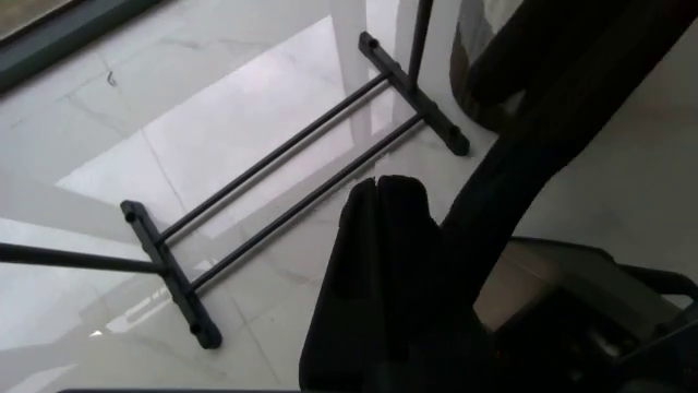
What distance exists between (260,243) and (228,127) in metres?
0.277

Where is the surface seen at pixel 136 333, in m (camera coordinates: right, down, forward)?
(-0.423, 0.279, 0.713)

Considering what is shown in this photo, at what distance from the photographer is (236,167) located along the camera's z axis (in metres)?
0.782

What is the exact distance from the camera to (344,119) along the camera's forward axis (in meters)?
0.795

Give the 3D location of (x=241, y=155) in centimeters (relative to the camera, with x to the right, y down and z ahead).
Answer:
(-22.9, -9.1, 78.7)

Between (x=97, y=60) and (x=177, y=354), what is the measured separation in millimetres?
717

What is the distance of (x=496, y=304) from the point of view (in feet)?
1.683

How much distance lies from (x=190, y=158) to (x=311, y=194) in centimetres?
29.0

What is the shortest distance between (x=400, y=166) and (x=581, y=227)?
0.389 metres

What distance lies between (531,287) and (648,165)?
1.607 ft

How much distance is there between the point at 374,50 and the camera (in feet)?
2.627

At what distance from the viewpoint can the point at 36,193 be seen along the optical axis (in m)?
0.788

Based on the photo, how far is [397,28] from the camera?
83.4cm

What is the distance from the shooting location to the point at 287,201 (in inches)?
29.95

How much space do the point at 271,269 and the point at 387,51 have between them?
55.7 centimetres

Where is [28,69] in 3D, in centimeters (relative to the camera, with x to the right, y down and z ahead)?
(-74.9, -30.2, 83.2)

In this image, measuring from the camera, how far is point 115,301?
72.9 cm

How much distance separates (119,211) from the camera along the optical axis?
0.774m
